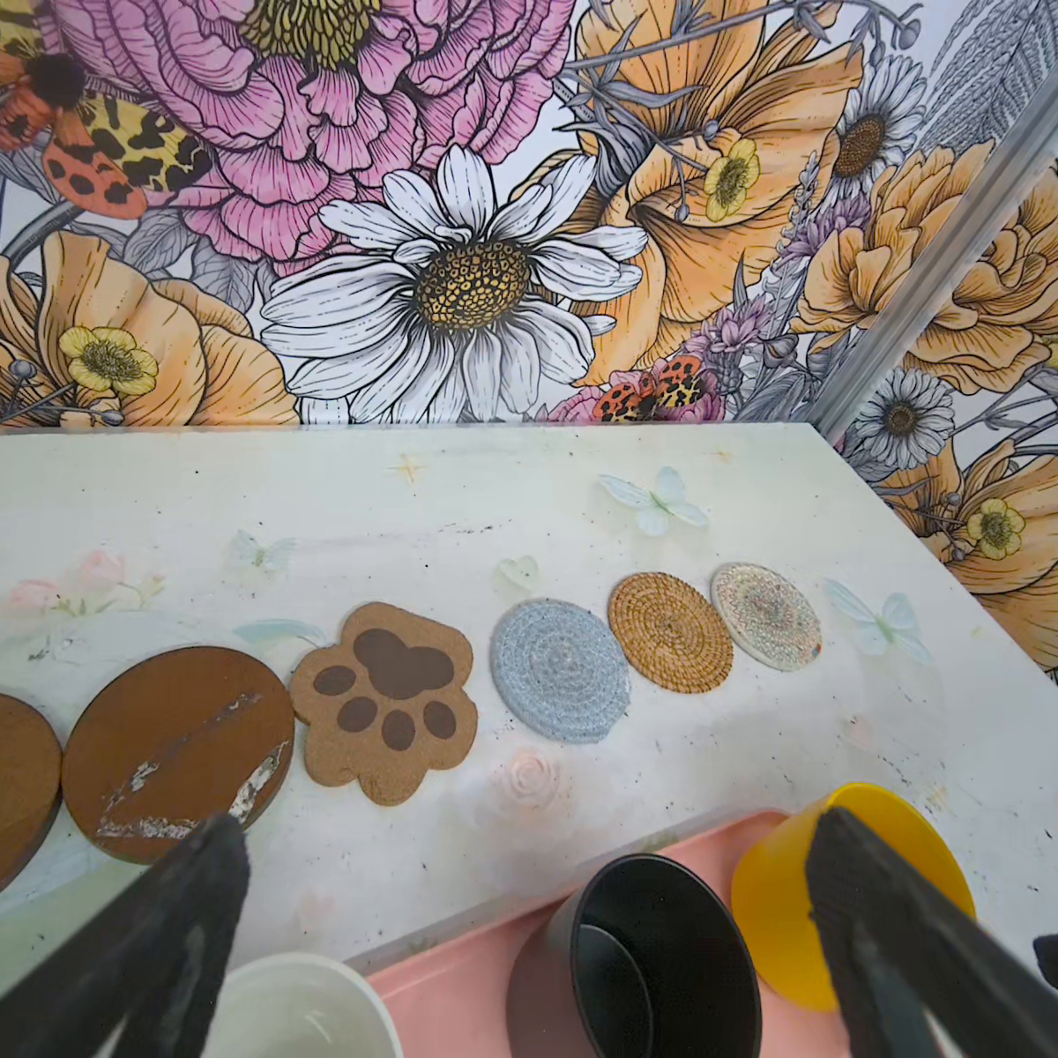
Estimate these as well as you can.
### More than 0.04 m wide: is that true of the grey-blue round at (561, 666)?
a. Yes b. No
a.

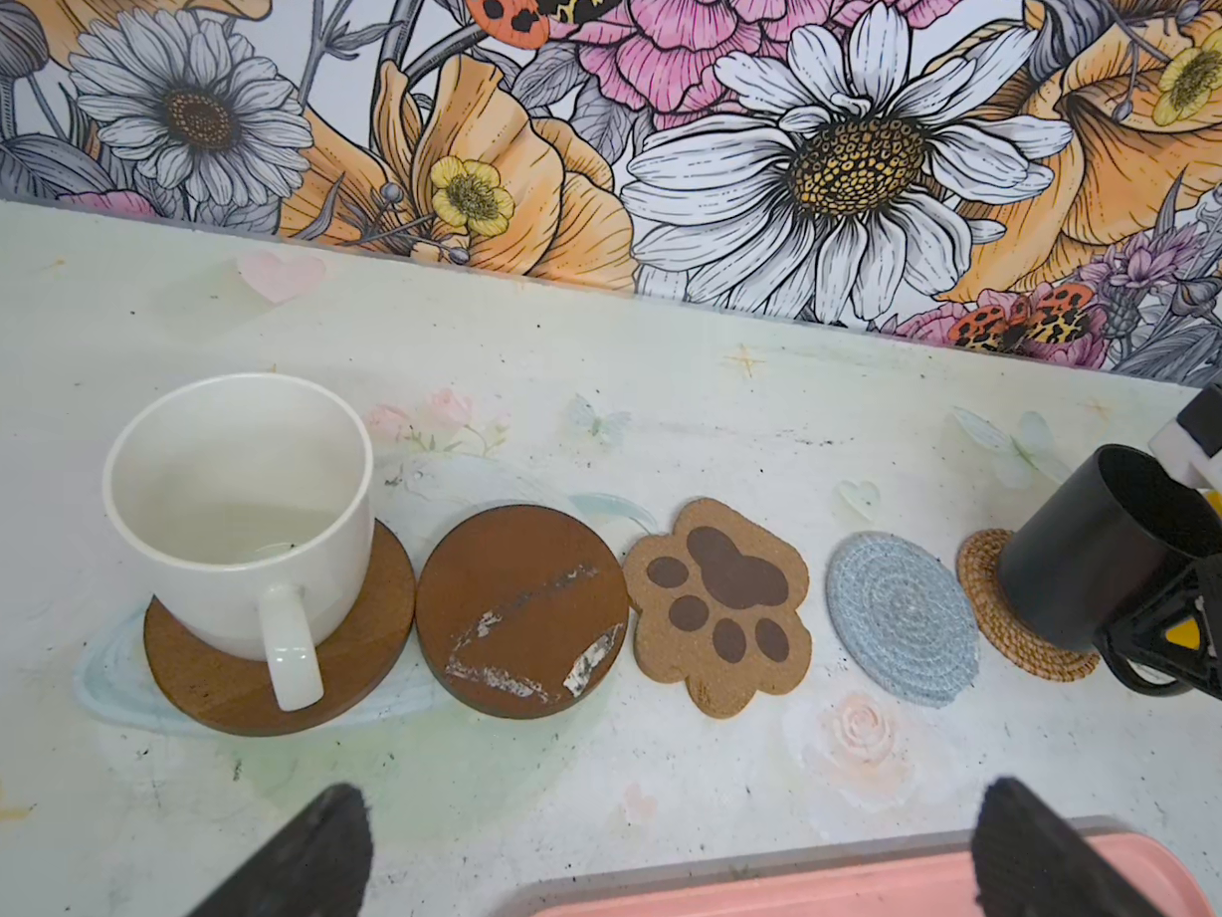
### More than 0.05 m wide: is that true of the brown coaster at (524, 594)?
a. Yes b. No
a.

